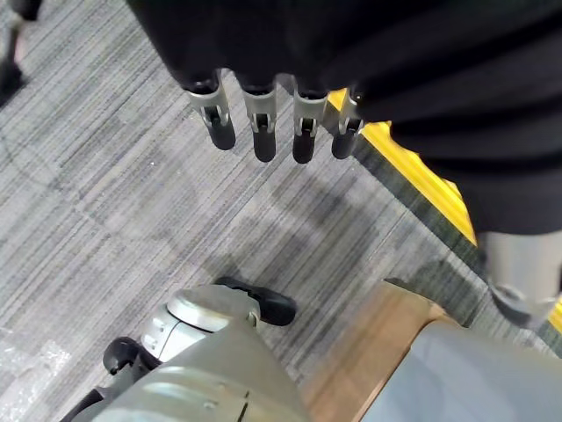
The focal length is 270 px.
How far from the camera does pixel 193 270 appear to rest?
58.0 centimetres

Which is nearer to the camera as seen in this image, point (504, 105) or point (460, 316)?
point (504, 105)

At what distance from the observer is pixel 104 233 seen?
55.9cm

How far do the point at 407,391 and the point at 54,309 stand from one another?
670 millimetres

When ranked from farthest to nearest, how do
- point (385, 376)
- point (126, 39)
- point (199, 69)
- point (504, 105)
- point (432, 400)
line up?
point (126, 39)
point (385, 376)
point (432, 400)
point (199, 69)
point (504, 105)

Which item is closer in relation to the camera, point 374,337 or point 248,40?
point 248,40

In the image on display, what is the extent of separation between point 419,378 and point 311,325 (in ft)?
0.783

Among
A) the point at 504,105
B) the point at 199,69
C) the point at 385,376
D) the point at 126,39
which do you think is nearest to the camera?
the point at 504,105

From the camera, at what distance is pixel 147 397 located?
136 mm

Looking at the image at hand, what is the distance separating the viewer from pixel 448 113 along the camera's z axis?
0.071 m

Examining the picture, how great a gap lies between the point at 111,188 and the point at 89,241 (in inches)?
4.56

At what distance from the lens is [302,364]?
23.78 inches

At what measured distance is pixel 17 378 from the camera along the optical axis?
20.72 inches

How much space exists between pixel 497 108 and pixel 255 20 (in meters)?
0.060

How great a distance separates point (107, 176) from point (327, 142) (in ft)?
1.537

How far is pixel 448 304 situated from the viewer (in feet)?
2.138

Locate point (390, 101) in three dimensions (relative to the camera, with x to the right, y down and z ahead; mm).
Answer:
(28, -35, 75)

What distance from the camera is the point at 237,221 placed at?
59.0 cm

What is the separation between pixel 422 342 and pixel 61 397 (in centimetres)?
70.1

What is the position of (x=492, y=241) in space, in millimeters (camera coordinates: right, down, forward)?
(78, 5, 105)

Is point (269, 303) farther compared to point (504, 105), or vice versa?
point (269, 303)

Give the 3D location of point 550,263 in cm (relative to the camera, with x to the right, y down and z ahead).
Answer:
(9.3, 1.3, 9.7)

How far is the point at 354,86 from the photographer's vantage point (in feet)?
0.249
